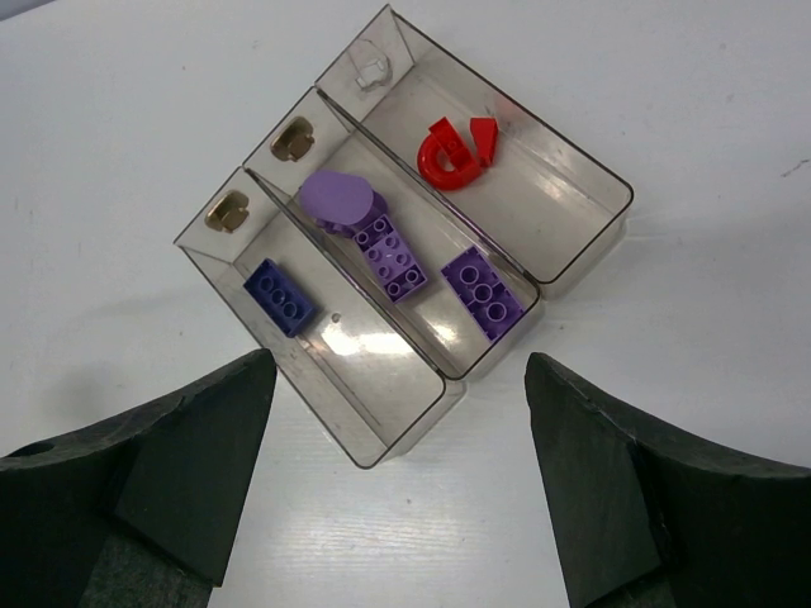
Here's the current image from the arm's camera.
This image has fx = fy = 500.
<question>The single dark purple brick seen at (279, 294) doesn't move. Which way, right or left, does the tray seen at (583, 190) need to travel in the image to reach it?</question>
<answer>left</answer>
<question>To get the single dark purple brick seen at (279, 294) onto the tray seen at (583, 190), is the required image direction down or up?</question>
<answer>up</answer>
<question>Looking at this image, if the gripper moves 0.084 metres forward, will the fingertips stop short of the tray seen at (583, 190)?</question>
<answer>yes</answer>
